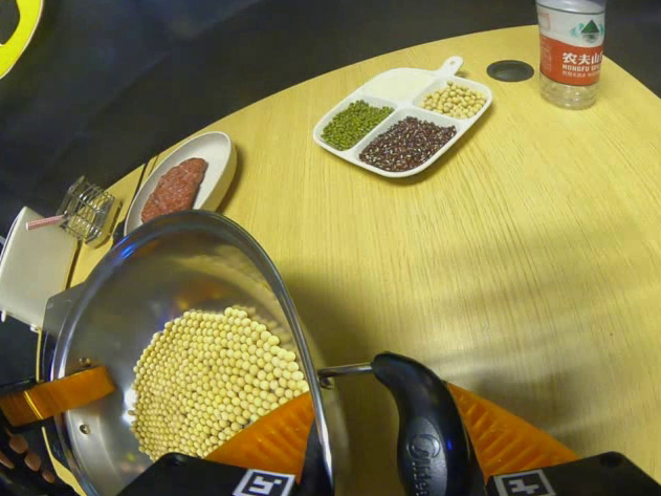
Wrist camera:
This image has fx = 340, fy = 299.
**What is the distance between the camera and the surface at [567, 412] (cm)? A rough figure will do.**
13 centimeters

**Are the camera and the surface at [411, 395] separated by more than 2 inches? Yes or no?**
Yes

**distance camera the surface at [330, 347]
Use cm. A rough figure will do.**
23 centimeters

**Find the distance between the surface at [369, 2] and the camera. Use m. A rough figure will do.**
0.36 meters

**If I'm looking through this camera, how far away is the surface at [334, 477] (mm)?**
76 millimeters

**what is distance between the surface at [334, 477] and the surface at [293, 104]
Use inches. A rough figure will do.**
19 inches

